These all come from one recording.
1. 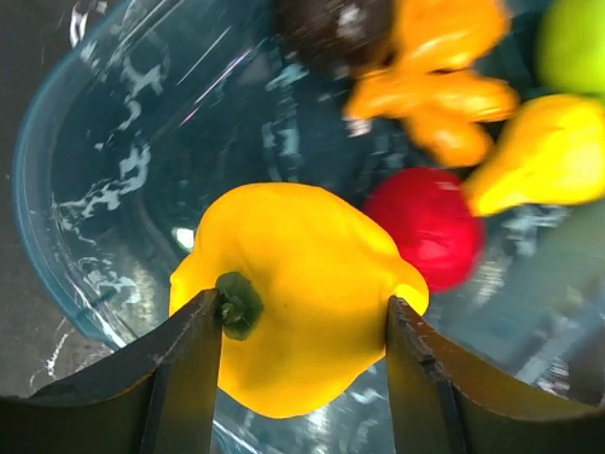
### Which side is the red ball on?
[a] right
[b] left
[a]

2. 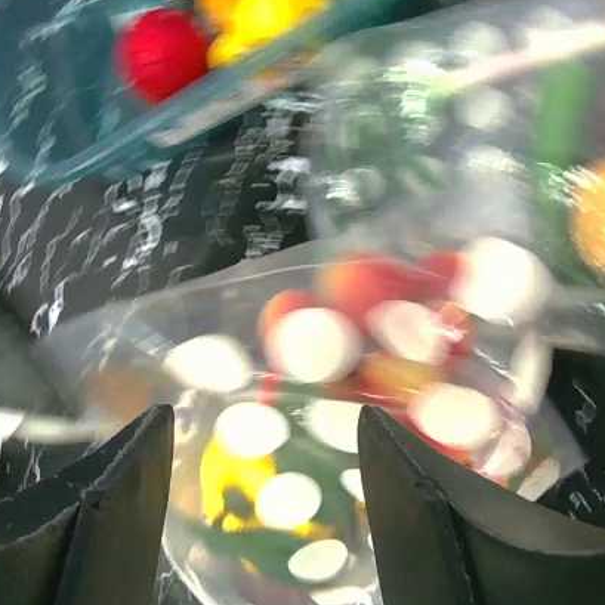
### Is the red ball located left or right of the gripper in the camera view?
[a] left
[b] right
[a]

